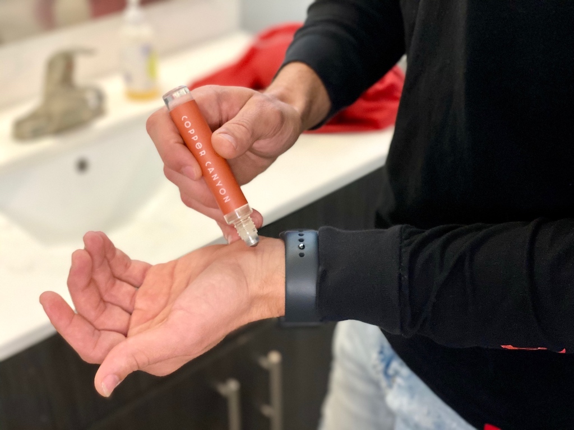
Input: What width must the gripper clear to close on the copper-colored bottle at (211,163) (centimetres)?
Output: about 1.5 centimetres
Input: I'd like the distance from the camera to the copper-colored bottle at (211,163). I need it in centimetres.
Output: about 60.3 centimetres
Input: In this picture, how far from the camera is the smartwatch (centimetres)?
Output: about 59.6 centimetres
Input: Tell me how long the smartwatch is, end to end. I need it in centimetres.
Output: about 6.0 centimetres
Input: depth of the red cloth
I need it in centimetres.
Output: about 93.0 centimetres
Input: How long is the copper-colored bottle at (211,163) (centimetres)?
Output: about 11.2 centimetres
